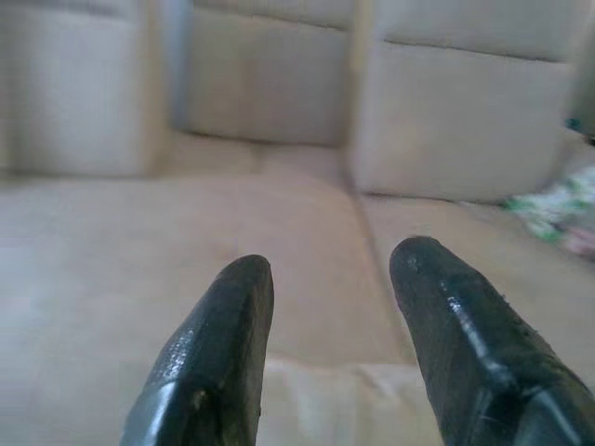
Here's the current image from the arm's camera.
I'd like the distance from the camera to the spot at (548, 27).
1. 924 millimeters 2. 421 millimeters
1
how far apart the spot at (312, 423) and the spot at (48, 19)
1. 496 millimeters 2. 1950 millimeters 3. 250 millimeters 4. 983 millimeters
4
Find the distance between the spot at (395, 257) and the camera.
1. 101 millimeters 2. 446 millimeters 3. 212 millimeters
1
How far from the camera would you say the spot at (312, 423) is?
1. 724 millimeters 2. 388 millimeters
2
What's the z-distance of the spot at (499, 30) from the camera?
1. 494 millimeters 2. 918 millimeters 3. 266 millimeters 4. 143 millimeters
2
